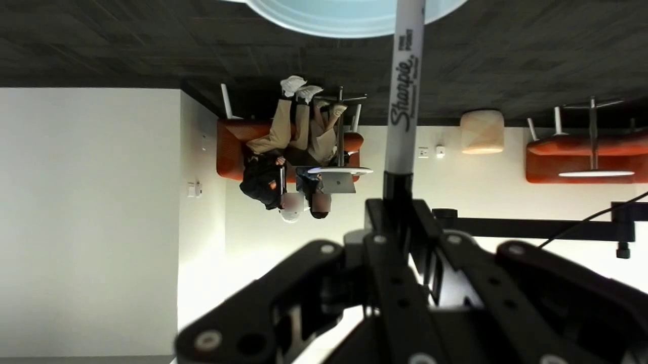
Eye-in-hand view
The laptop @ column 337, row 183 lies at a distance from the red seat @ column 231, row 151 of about 109.2 centimetres.
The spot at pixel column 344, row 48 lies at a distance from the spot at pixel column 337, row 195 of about 224.8 centimetres.
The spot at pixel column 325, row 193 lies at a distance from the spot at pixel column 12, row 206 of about 282.1 centimetres.
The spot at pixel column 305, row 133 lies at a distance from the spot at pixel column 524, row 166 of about 289.7 centimetres.
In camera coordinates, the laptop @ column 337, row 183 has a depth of 378.2 centimetres.
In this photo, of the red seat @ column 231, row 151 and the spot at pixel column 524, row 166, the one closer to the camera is the red seat @ column 231, row 151.
